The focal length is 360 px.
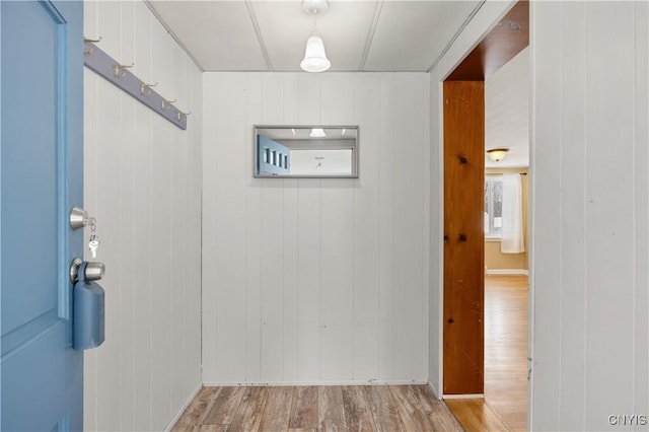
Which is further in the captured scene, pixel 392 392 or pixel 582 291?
pixel 392 392

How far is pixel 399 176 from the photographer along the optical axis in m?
2.63

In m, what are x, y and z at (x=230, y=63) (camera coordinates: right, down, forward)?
(-0.65, -1.06, 2.48)

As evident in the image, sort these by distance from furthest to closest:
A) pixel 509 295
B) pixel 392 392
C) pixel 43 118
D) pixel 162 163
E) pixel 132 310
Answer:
pixel 509 295
pixel 392 392
pixel 162 163
pixel 132 310
pixel 43 118

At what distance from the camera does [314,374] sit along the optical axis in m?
2.62

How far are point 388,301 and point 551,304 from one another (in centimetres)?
144

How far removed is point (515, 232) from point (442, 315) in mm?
5908

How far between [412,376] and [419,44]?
227 cm

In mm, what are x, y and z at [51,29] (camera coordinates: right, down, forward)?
(-566, -385, 739)

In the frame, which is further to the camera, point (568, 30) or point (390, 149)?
point (390, 149)

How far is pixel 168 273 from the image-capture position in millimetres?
2027

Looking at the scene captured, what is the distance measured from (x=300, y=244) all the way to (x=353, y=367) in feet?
3.21

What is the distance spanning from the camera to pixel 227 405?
2318mm

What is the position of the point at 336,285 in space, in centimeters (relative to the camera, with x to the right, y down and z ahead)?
(9, 51, 263)

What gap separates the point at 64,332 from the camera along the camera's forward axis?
751 millimetres

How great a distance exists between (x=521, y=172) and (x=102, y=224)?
7.85 meters

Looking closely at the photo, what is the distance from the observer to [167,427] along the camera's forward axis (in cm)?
201

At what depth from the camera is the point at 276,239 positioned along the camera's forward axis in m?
2.63

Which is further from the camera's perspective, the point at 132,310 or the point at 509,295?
the point at 509,295

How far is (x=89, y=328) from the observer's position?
790 millimetres

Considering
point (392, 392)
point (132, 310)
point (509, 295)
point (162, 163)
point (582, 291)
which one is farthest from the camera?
point (509, 295)

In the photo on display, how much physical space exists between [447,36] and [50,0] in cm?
198

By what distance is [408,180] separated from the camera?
2633mm
